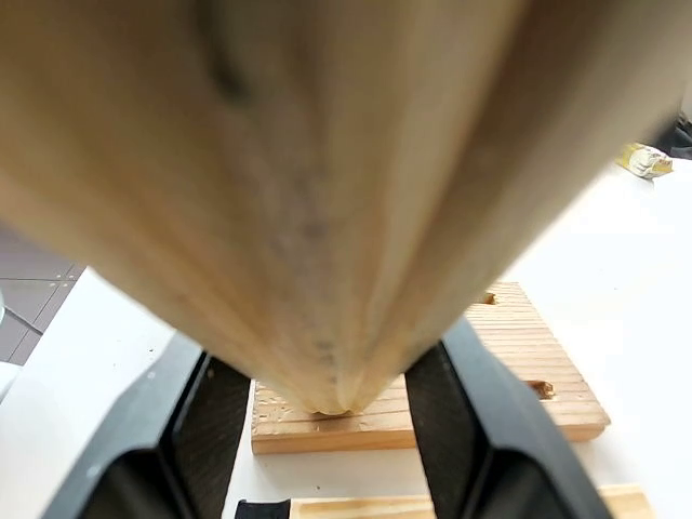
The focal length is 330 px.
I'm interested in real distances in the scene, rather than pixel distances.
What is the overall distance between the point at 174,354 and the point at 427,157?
61 mm

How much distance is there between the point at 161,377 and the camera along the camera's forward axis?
0.210 feet

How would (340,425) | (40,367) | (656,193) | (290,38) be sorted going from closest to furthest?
(290,38) → (340,425) → (40,367) → (656,193)

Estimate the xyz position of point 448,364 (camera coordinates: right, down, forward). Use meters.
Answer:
(0.022, 0.017, 0.065)

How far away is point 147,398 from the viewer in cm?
6.1

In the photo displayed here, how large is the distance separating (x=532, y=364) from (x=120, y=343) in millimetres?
263

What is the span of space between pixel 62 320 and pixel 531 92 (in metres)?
0.312

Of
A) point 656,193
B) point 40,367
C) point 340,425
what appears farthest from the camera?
point 656,193

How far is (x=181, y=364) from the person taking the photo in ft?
0.217

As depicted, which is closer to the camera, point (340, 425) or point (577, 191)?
point (577, 191)

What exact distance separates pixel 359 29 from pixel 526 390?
6.3 cm

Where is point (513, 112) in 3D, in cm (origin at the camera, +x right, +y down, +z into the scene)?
(2.1, -2.0, 4.0)

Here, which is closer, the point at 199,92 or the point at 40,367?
the point at 199,92

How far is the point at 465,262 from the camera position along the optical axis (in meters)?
0.054

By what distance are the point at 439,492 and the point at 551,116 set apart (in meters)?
0.071

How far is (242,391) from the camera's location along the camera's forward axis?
82mm

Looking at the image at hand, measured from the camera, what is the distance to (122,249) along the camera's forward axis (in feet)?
0.158

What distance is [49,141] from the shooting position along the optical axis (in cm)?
4.0

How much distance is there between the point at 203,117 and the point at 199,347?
0.048m

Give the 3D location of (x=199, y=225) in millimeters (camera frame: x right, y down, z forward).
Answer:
(-20, -8, 47)

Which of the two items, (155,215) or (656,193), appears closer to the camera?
(155,215)

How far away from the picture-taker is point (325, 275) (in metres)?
0.053

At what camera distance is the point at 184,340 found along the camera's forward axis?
72 millimetres
